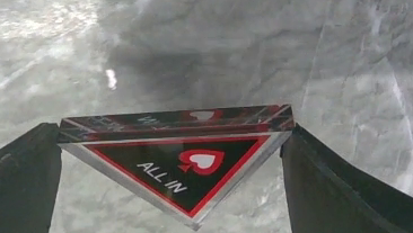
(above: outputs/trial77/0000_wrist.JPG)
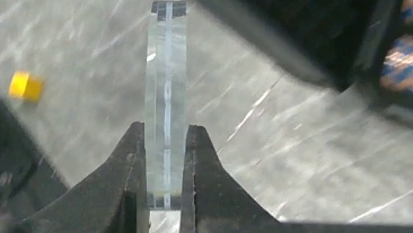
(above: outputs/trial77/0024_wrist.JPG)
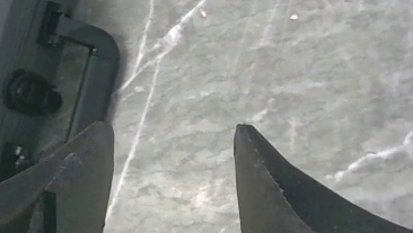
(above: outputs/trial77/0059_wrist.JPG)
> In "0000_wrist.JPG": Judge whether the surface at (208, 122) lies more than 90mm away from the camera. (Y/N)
Y
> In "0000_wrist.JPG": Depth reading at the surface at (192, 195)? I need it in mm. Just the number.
154
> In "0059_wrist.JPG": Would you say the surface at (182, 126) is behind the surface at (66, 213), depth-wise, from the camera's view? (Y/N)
Y
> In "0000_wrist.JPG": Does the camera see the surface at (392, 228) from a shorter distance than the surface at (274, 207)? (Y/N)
Y
